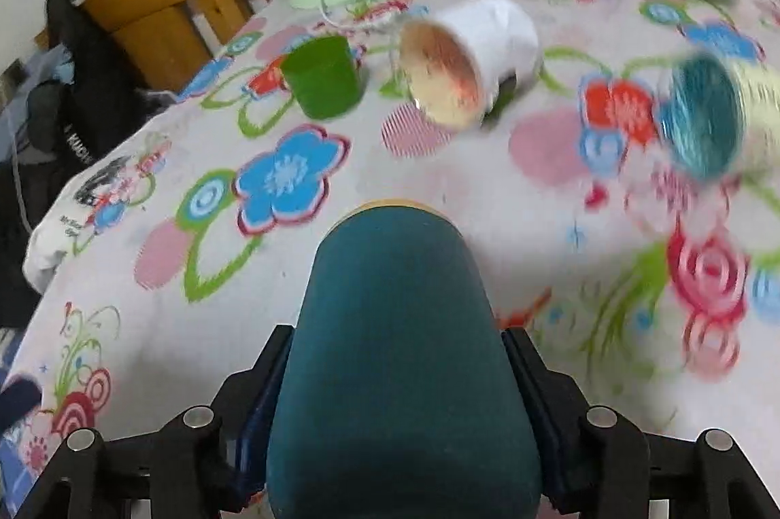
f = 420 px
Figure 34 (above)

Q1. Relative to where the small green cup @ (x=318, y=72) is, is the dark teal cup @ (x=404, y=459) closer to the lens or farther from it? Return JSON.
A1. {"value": "closer"}

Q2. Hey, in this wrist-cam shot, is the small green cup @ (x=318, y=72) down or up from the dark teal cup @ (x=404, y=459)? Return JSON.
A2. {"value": "up"}

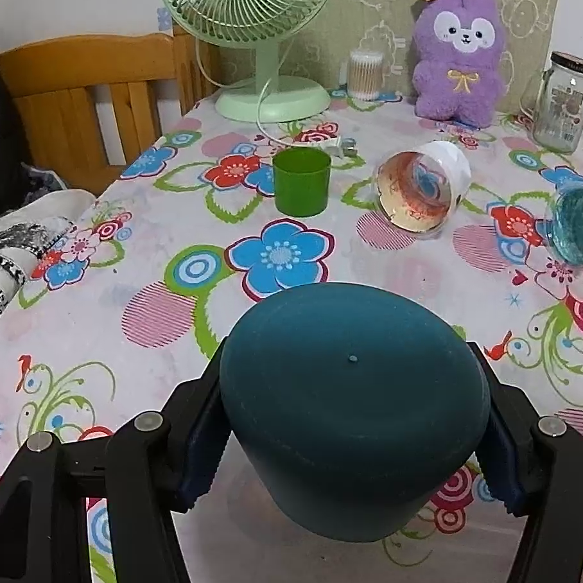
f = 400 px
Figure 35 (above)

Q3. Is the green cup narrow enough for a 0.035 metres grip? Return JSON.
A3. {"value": false}

